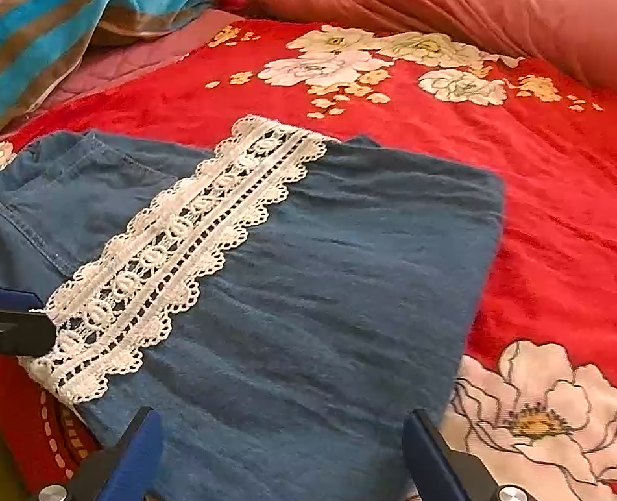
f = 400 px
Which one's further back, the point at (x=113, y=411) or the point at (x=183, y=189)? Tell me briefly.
The point at (x=183, y=189), by depth.

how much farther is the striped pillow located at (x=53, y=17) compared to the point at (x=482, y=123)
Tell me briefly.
by 13.8 cm

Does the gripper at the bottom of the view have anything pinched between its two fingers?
The two fingers at the bottom are apart, over or against the blue fabric, and don't appear to be pinching anything.

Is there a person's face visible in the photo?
No, there isn't.

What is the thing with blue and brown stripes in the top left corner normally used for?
It looks like a pillow or cushion, which is normally used to rest your head or lean on.

